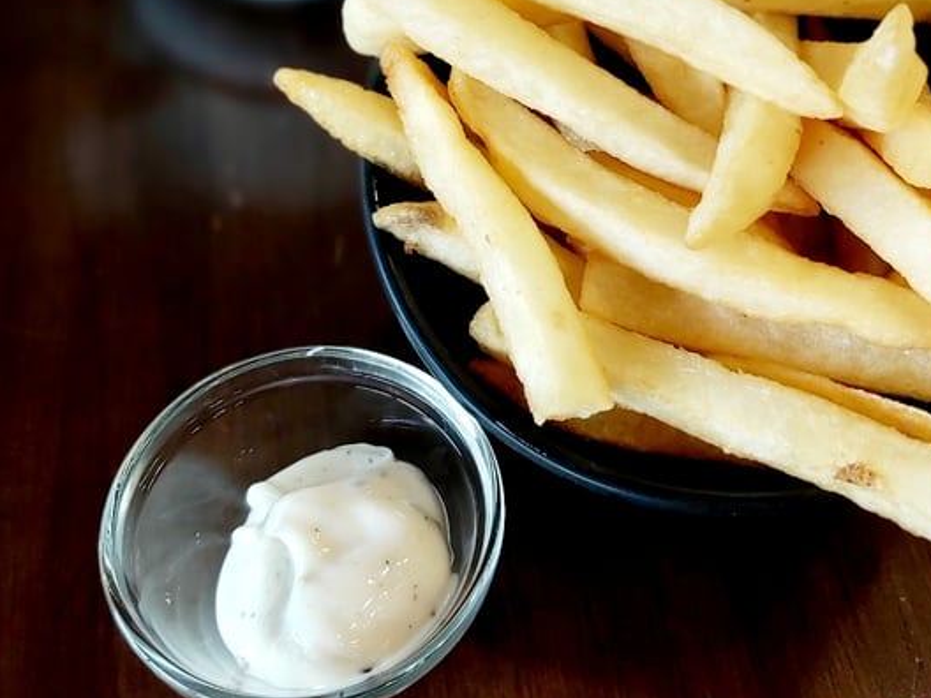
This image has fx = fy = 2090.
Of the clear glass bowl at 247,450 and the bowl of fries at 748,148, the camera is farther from the clear glass bowl.
